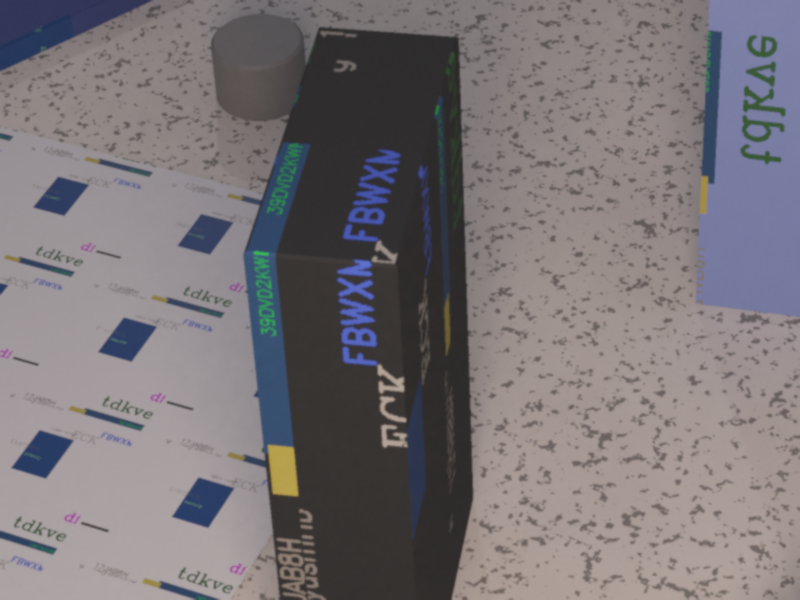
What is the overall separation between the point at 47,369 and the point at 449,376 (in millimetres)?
181

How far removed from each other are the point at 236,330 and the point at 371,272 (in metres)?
0.247

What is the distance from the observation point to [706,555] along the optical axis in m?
0.792

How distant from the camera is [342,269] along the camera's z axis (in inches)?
24.86

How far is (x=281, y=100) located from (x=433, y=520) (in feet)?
0.866

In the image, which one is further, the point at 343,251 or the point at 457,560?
the point at 457,560

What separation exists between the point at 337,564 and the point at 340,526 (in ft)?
0.049

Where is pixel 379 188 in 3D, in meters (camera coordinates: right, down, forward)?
(-0.005, -0.027, 0.649)

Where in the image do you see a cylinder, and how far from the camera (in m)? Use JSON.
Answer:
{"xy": [258, 66], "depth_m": 0.939}

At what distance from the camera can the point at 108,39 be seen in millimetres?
996

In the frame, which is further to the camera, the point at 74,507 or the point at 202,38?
the point at 202,38

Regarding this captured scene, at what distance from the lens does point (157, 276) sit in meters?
0.894

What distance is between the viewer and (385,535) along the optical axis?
2.271 ft

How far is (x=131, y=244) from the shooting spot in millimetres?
907

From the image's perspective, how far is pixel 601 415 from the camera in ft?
2.748

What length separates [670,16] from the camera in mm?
993

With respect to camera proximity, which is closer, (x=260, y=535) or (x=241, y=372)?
(x=260, y=535)

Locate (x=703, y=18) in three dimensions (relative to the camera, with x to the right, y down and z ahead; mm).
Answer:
(113, -105, 991)
